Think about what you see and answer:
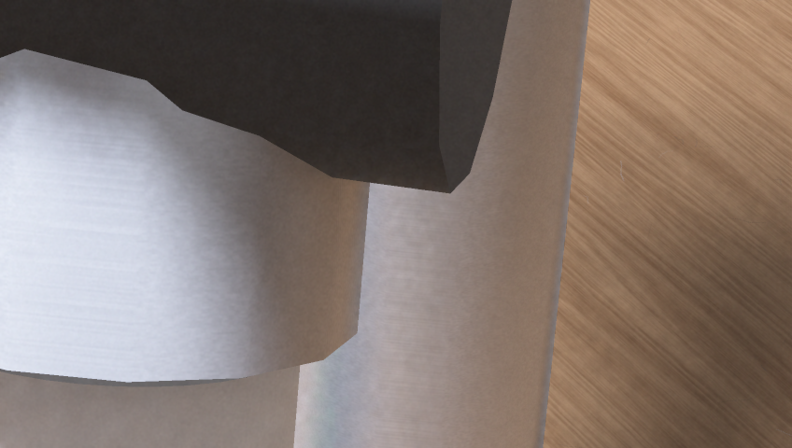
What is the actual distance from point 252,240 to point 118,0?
0.039 metres

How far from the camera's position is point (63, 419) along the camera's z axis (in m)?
0.362

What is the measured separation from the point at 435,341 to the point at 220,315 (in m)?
0.329

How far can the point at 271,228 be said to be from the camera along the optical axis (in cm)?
35.8

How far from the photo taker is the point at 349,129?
0.344 metres

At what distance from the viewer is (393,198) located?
0.668 m

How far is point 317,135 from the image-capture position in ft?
1.141

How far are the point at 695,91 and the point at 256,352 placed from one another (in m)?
0.919

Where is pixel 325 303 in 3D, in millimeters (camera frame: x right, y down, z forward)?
(-9, 11, 369)

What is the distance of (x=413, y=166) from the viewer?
1.160 ft

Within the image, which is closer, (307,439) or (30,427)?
(30,427)

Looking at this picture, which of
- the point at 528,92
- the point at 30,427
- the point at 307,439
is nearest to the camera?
the point at 30,427

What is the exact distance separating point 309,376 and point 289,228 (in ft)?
1.135

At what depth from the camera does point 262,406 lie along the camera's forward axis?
1.230 feet

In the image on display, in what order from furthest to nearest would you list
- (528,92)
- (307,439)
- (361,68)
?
(307,439), (528,92), (361,68)

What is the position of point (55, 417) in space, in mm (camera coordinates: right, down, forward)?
(-45, 26, 363)

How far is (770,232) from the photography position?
1.174 m

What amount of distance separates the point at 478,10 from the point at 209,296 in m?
0.053

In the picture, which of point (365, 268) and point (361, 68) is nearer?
point (361, 68)

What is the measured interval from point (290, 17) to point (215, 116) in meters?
0.022

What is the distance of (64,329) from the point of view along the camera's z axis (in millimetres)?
352

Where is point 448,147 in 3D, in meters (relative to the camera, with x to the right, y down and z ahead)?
(0.007, -0.010, 0.353)
